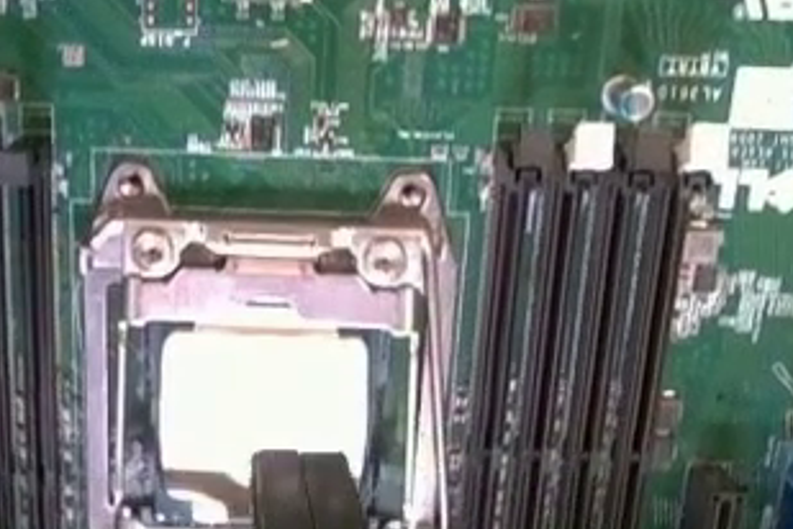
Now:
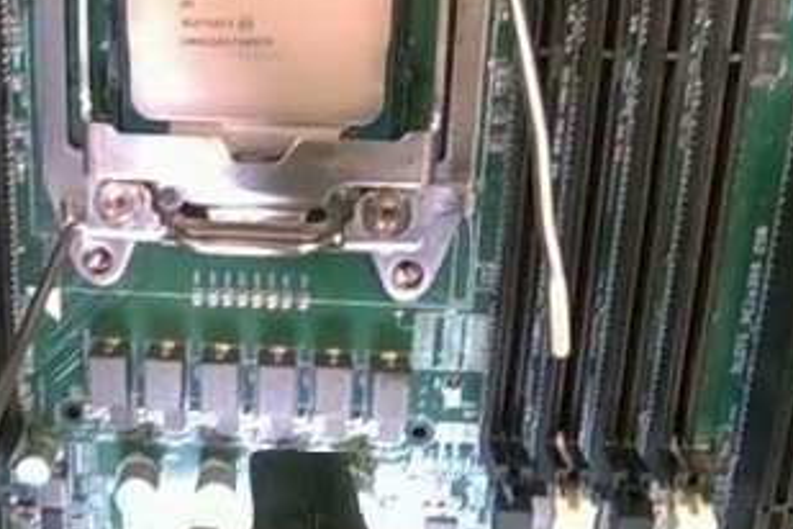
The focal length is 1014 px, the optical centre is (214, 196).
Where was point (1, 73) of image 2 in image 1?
[55, 447]
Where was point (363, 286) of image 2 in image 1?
out of view
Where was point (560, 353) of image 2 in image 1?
out of view
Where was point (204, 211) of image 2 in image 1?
out of view
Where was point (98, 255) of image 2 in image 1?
out of view
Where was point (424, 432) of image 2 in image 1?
out of view
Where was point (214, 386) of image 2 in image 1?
out of view
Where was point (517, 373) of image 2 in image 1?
out of view
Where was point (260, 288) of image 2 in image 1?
out of view
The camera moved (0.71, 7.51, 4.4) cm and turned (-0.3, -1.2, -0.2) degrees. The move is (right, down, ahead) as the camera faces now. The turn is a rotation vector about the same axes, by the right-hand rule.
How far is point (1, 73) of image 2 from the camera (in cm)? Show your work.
Same point in image 1: (55, 447)
Lens distortion: small
With the camera's turn undone = (55, 447) rotated by (0.3, 1.2, 0.2) degrees = (76, 440)
Disparity in y = 440 - 73 = 367 px
Pixels from centre = 440 - 196 = 244 px
Depth = (focal length * move down - pixels from centre * move ahead) / disparity = (1014 * 7.51 - 244 * 4.4) / 367 = (7615.14 - 1073.6) / 367 = 6541.54 / 367 = 17.8 cm
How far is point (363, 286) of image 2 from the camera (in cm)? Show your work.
Same point in image 1: out of view, so can't triangulate
Estimated depth: about 18.2 cm
